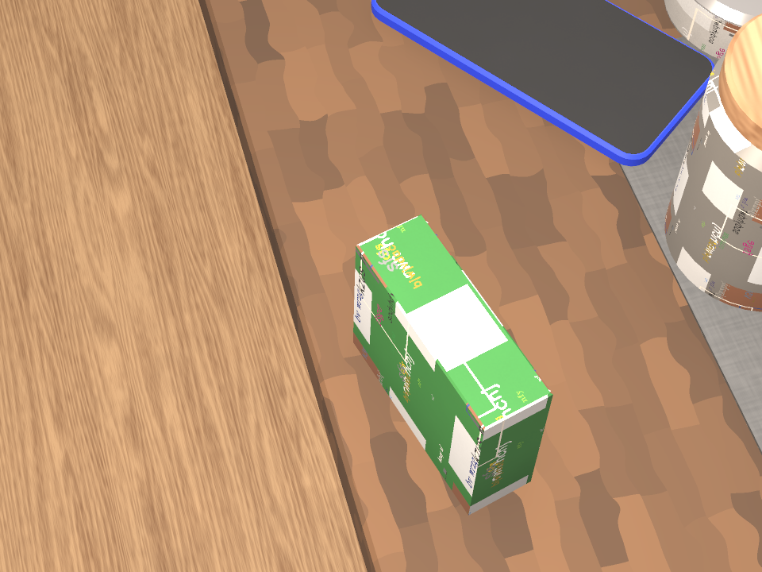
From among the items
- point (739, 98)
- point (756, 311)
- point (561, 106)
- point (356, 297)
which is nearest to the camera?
point (739, 98)

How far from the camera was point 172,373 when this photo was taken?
1.452 meters

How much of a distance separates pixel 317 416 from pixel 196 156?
321 millimetres

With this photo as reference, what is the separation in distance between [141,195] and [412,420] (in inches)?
38.07

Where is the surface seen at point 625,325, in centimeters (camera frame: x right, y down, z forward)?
(10.5, 1.7, 67.4)

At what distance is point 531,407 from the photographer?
56.7 centimetres

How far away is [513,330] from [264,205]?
0.129 metres

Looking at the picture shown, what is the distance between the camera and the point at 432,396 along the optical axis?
1.958 feet

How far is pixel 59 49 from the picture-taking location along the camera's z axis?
1656 millimetres

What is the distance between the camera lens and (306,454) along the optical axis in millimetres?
1412

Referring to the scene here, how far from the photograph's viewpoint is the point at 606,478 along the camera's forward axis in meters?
0.635

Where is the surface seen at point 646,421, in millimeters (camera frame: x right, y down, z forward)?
(110, 56, 649)

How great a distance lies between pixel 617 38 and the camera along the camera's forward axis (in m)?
0.748

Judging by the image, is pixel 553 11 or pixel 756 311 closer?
pixel 756 311

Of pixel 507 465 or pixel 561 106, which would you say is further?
pixel 561 106

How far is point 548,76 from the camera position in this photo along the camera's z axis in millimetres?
734

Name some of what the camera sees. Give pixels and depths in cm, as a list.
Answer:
- box [448,364]: 57.4 cm

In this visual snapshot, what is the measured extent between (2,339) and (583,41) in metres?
0.866
